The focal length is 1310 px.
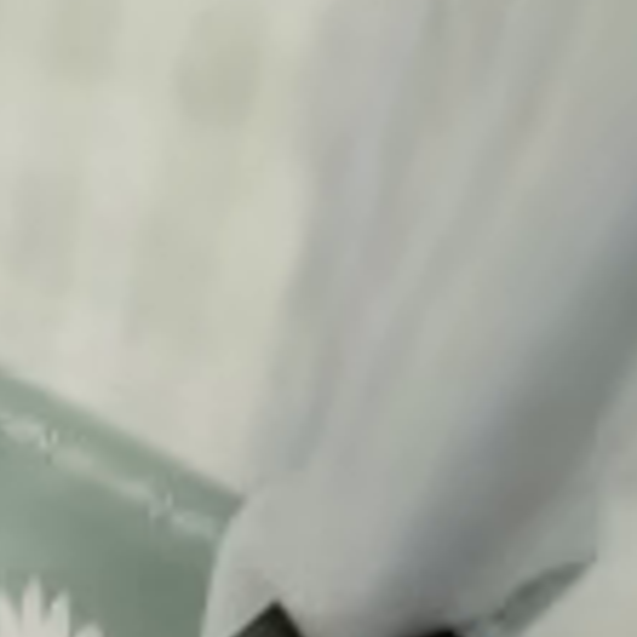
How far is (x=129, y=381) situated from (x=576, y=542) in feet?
0.653

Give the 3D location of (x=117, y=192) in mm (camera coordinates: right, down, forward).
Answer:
(-77, -48, 508)

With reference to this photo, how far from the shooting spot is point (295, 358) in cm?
45.3

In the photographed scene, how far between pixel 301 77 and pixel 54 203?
137 mm

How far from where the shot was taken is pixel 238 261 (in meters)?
0.468

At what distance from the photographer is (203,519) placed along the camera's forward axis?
485 millimetres

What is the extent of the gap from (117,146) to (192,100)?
0.043 meters

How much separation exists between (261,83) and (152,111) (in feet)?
0.183

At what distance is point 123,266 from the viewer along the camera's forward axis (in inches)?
19.97

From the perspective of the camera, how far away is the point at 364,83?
0.431 m

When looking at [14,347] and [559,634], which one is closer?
[559,634]

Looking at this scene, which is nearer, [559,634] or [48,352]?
[559,634]

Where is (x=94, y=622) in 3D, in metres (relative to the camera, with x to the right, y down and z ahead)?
(-0.090, 0.123, 0.527)

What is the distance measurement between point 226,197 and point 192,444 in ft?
0.303

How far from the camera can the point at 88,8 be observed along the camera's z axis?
51.8 cm

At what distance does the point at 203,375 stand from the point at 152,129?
9.5 centimetres

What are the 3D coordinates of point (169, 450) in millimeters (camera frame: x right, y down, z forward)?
(-56, 50, 495)

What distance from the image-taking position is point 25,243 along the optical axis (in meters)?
0.546

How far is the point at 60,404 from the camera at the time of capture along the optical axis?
1.762 ft

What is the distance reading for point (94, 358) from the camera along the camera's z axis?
1.708 feet
